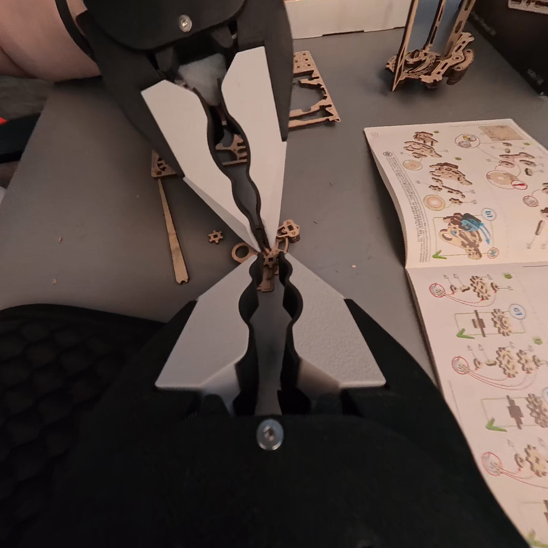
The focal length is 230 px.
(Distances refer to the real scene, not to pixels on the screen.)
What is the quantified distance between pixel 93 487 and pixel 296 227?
156 mm

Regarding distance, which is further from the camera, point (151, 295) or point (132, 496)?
point (151, 295)

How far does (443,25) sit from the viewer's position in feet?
0.956

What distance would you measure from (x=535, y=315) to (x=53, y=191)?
384 millimetres

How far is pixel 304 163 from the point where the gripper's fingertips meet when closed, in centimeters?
10.9

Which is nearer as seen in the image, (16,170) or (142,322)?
(142,322)

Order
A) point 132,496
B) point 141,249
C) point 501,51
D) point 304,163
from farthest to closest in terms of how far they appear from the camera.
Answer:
1. point 501,51
2. point 304,163
3. point 141,249
4. point 132,496

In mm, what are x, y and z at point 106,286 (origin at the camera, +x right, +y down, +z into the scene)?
(-123, 9, 169)

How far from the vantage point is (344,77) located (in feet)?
0.846

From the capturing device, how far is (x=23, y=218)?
19.6cm

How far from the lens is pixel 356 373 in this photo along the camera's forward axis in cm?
6.7

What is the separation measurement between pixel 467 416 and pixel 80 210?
1.029ft

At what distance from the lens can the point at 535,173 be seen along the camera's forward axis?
179mm

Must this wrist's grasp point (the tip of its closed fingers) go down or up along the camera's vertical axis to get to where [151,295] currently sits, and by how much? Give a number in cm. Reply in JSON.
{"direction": "down", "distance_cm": 2.8}

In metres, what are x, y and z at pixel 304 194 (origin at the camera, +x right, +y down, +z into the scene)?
(0.026, -0.067, 0.196)

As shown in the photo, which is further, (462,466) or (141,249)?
(141,249)

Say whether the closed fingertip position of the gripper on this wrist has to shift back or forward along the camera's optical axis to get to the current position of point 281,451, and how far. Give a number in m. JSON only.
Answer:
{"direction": "back", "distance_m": 0.106}

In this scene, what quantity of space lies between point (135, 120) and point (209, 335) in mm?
114

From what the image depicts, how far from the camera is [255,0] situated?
0.102 meters

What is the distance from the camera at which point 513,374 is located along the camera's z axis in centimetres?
13.6

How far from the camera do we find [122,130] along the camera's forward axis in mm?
236

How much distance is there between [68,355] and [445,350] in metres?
0.225

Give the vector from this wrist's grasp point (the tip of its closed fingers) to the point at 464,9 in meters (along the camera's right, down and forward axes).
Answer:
(0.157, -0.203, 0.035)

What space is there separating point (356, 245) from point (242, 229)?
88mm

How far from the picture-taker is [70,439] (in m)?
0.116

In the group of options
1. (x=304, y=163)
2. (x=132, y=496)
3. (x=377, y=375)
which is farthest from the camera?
(x=304, y=163)

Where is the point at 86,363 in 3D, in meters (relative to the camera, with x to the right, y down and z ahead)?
(-0.106, 0.051, 0.130)
